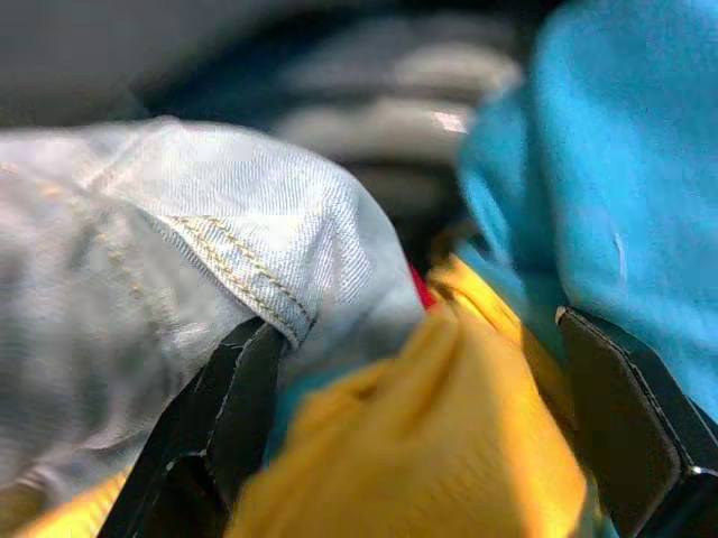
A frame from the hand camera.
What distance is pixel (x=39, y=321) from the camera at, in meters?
0.078 m, roughly.
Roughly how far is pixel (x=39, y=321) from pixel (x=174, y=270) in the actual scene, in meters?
That's roughly 0.025 m.
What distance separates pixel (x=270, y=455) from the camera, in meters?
Estimated at 0.086 m.
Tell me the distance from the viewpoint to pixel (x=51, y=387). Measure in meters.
It's about 0.077 m away.
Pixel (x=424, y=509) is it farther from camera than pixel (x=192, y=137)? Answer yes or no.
No
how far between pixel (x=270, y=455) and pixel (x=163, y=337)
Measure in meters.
Looks like 0.032 m.
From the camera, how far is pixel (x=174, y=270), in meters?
Roughly 0.094 m from the viewpoint.
